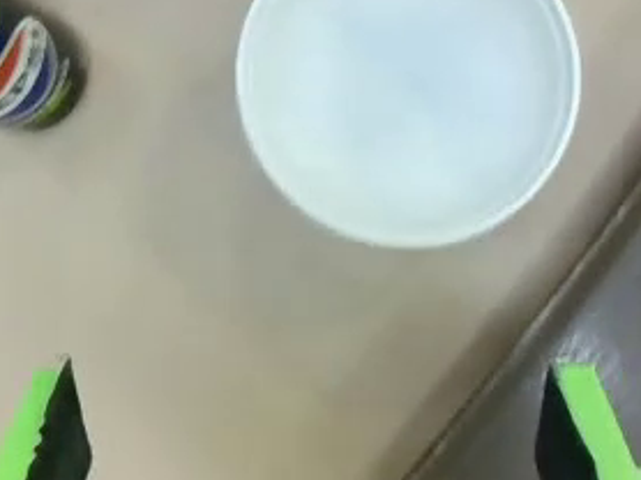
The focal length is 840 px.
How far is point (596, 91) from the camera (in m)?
0.31
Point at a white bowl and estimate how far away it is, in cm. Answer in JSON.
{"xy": [406, 72], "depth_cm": 31.3}
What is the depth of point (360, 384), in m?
0.31
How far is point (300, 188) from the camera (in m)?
0.29
